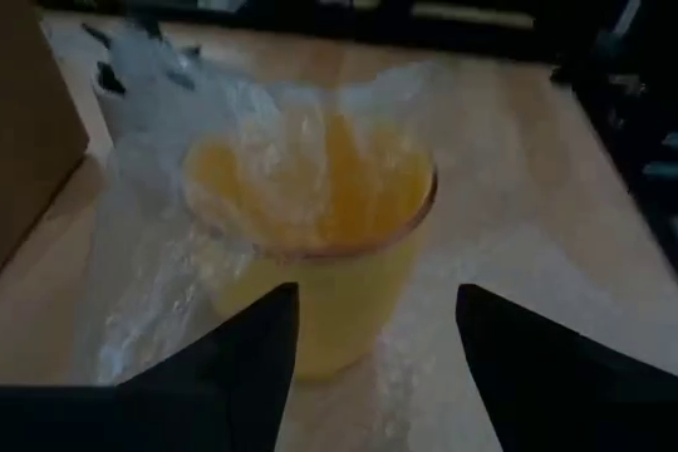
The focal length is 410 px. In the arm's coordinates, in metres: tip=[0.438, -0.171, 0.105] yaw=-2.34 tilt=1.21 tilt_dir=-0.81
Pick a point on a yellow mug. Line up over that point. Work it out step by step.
Yellow mug: pixel (317, 258)
Going straight down, the gripper lands at: (337, 446)
Error right in the picture ≈ -0.017 m
Error up in the picture ≈ 0.007 m
Picture right, in the arm's axes = (cos(yaw), sin(yaw)) = (cos(-2.34), sin(-2.34)) = (-0.696, -0.718)
Picture up, in the arm's axes = (-sin(yaw), cos(yaw)) = (0.718, -0.696)
Move = error right × picture right + error up × picture up = -0.017 × (-0.696, -0.718) + 0.007 × (0.718, -0.696) = (0.017, 0.007) m
Target = tip + move = (0.438, -0.171) + (0.017, 0.007) = (0.455, -0.164) m
Length of the move = √(0.017² + 0.007²) = 0.018 m
Lined up before the move (within 0.02 m)? 0.018 < 0.02, so yes
